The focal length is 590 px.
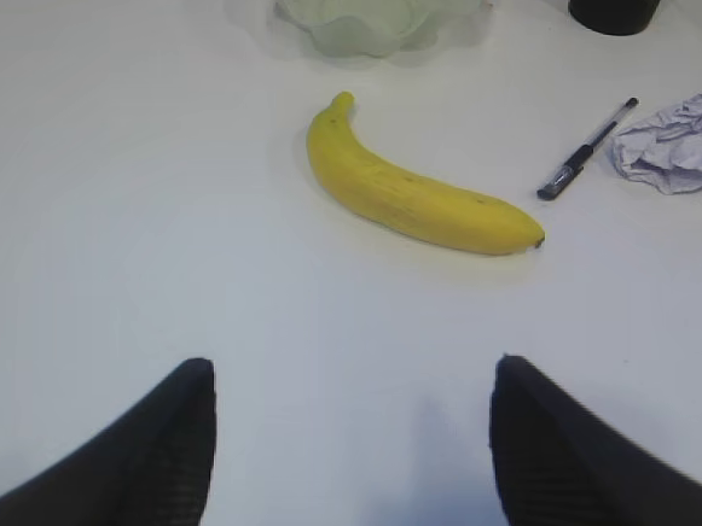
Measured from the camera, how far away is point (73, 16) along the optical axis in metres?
0.551

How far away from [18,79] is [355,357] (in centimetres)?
37.7

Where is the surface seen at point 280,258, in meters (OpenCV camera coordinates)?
(-0.048, -0.003, 0.406)

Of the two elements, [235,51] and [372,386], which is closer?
[372,386]

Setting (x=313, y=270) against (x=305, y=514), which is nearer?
(x=305, y=514)

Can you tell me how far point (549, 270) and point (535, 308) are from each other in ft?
0.109

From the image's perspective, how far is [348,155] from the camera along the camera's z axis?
41.2 centimetres

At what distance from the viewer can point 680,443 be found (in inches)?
13.69

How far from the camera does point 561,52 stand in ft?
1.814

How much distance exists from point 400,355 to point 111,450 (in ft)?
0.966

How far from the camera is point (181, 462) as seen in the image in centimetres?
9.9

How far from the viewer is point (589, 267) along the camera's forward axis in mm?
415

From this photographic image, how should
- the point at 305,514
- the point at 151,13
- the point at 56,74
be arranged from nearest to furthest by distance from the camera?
the point at 305,514, the point at 56,74, the point at 151,13

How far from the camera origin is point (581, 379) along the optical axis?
1.203ft

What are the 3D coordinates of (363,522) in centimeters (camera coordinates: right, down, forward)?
(0.6, 13.5, 31.5)

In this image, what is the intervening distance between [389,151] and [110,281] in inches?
8.97

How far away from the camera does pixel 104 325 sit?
371 millimetres

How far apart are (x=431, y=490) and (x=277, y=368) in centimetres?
11.1

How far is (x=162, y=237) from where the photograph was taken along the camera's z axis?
0.412 m

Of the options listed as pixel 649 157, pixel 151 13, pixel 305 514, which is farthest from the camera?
pixel 151 13

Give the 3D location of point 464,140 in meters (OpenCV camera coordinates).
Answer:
(0.092, -0.099, 0.480)

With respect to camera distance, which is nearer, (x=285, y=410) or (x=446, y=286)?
(x=285, y=410)

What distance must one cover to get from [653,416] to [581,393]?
0.041 m
